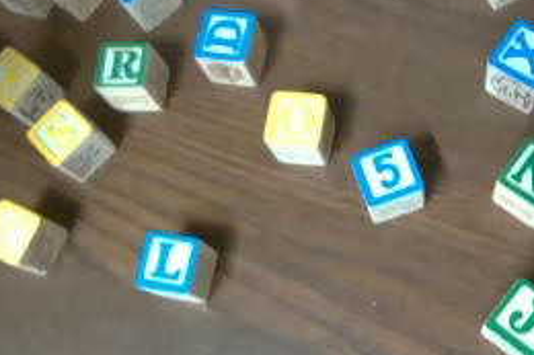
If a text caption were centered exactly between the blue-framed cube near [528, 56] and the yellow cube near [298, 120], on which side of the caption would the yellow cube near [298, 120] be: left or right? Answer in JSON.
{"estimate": "left"}
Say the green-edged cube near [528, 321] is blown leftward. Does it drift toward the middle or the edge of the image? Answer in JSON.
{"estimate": "the middle"}
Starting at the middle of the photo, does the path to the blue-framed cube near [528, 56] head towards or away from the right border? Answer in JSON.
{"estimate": "towards"}
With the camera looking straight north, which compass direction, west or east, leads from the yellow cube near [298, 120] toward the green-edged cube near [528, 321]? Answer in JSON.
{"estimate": "east"}
